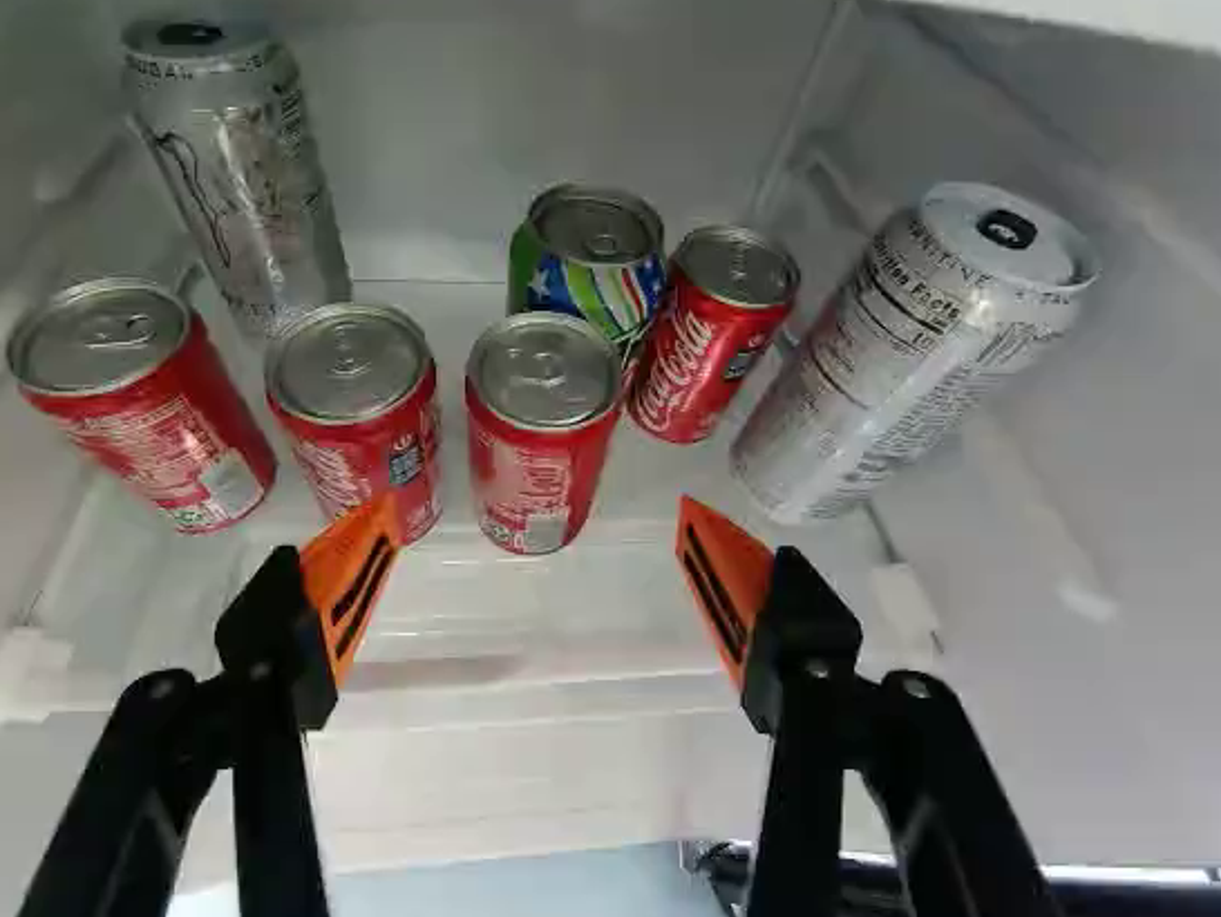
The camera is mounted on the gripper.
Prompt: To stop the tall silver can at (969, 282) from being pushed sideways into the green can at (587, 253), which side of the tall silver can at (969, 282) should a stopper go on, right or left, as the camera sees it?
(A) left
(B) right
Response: (A) left

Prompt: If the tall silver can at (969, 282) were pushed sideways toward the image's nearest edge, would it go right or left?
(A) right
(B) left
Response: (A) right

